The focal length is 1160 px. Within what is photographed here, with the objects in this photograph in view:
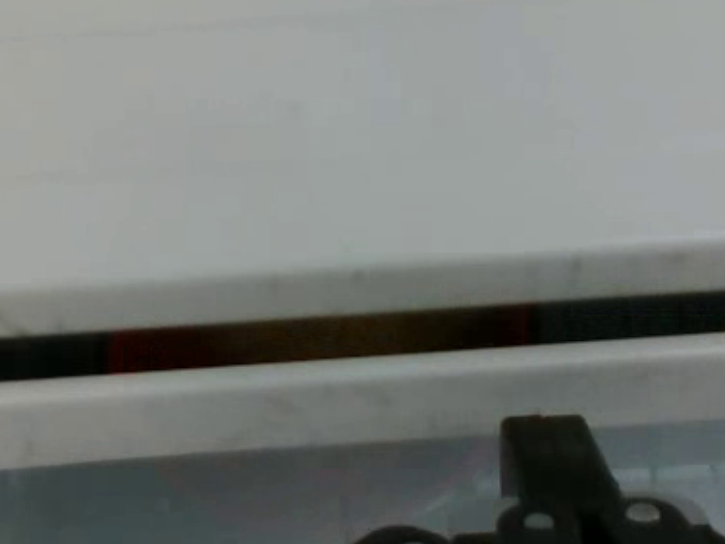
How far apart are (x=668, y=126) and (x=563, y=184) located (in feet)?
0.070

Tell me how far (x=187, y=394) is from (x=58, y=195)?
4.1cm

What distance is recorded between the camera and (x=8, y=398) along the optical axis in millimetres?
201

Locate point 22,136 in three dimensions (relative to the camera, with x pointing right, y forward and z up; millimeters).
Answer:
(-61, 211, 24)

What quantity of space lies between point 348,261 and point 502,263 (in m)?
0.026

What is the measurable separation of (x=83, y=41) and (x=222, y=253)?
0.056 m

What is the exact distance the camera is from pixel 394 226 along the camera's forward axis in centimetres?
19.6

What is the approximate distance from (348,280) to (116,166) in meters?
0.047

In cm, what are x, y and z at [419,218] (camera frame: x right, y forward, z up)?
(1.0, 19.7, 0.9)

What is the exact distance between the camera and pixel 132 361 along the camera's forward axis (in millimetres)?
209

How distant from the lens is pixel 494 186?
0.199 m

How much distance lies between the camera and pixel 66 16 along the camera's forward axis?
0.740ft

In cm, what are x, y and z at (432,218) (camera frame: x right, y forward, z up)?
(1.2, 19.6, 0.9)

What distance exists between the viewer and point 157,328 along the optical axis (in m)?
0.204

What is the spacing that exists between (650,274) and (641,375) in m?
0.020

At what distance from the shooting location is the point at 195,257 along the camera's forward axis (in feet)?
0.641

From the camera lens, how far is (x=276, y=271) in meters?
0.194

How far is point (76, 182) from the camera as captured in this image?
20.5 cm
